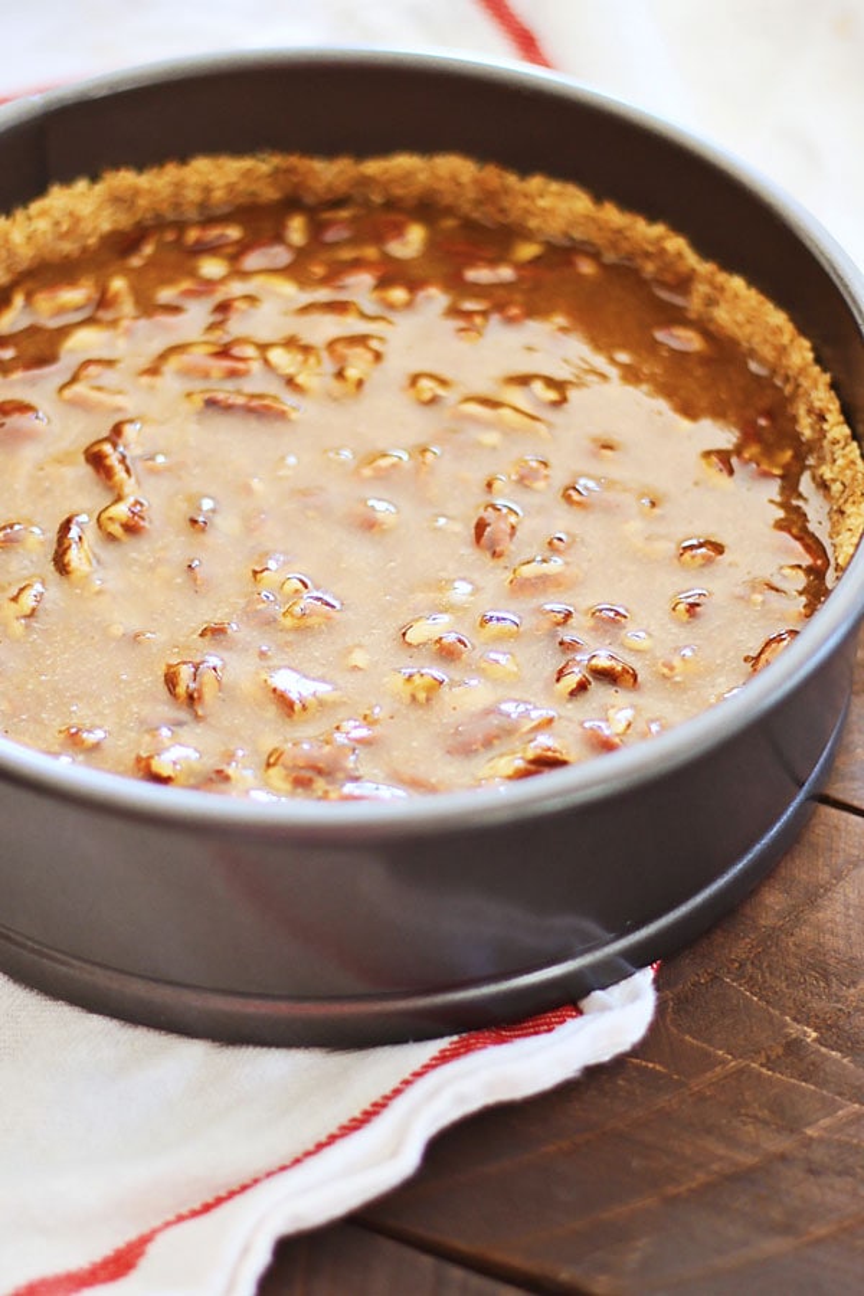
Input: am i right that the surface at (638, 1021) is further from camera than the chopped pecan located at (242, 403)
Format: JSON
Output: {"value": false}
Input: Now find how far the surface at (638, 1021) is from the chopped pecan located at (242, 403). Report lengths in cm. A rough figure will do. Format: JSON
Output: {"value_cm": 17}
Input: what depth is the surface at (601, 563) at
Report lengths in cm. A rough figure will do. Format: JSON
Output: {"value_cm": 54}
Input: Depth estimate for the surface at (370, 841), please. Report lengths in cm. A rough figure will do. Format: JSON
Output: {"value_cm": 45}
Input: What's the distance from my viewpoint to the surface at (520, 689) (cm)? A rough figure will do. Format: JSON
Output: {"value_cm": 51}
